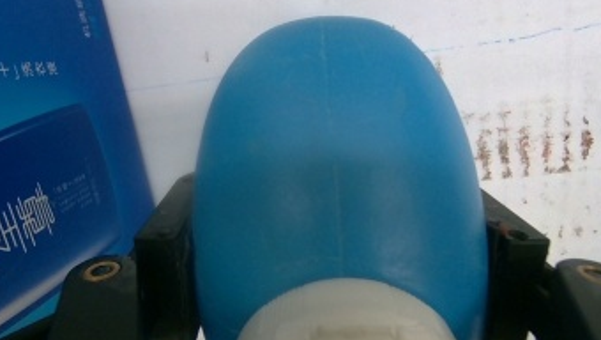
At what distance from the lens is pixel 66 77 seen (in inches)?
6.41

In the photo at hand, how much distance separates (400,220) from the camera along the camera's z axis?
0.07 m

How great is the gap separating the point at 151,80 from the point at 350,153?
17.8 centimetres

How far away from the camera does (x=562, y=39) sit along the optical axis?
0.21 metres

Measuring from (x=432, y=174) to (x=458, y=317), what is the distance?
27 mm

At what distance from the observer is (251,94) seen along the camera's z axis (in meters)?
0.08

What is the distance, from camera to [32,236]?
0.13 meters

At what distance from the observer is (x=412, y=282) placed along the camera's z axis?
2.68 inches

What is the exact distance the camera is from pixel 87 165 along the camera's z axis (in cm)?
17.2

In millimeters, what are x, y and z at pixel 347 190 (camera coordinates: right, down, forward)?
(8, 4, 71)

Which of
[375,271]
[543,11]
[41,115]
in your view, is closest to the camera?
[375,271]

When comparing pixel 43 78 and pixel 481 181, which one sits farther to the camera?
pixel 481 181

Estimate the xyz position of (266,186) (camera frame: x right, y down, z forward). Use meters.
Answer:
(-0.007, 0.003, 0.072)

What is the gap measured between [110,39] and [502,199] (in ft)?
0.80

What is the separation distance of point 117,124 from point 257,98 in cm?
15.4

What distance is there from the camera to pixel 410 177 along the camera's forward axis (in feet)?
0.24

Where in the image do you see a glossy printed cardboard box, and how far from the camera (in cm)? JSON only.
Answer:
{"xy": [6, 137], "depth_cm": 12.6}

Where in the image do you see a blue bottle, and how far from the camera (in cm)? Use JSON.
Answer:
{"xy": [336, 163], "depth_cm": 7.2}

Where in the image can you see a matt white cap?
(350,335)

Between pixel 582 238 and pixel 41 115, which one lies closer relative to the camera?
pixel 41 115
